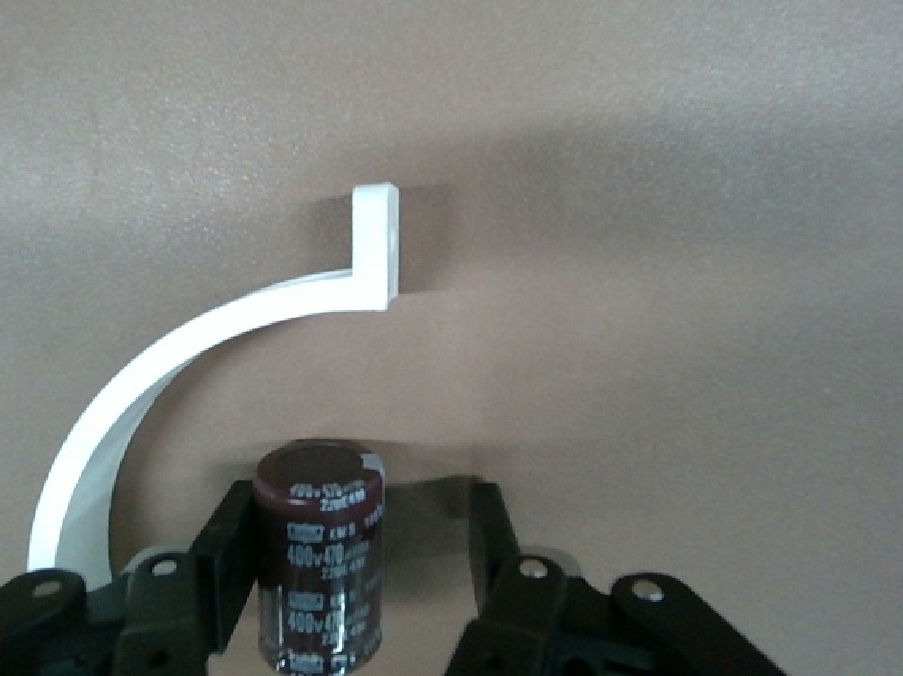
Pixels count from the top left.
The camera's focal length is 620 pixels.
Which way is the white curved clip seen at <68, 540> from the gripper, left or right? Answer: left
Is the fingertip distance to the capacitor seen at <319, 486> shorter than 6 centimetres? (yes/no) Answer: yes
